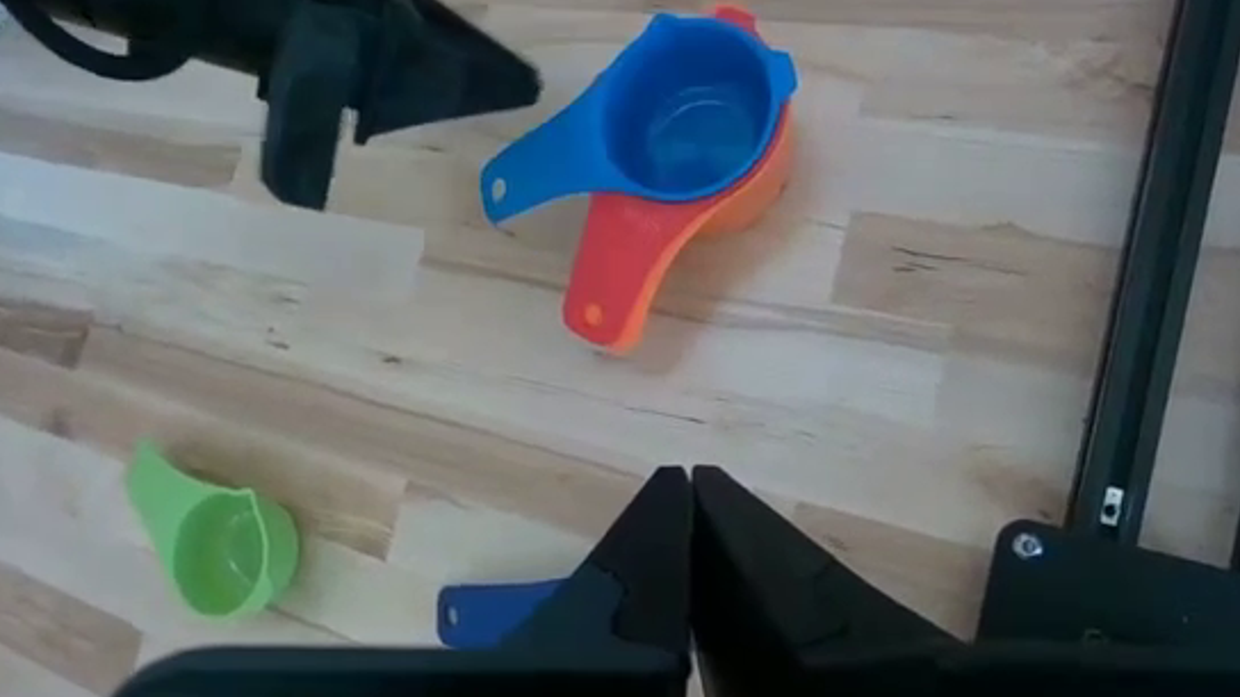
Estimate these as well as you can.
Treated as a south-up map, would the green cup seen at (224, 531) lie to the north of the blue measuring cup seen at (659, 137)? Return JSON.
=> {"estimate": "yes"}
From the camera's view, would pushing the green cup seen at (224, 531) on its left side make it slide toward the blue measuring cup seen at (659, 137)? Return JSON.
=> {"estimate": "yes"}
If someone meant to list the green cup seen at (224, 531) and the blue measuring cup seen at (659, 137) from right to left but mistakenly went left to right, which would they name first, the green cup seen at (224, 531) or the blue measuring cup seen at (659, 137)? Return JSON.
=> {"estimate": "the green cup"}
